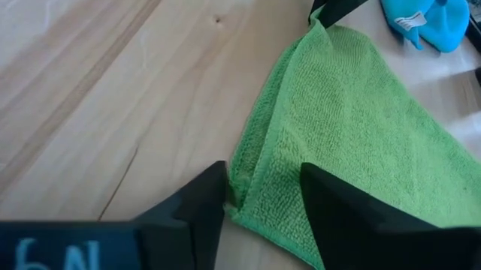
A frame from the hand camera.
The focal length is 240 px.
**Pushing the white tag at (415, 21) leftward: does that bring it nearer the image centre?
a. yes
b. no**
a

**Relative to the green towel at (338, 118), is the camera's pointing error a rightward one?
a. no
b. yes**
a

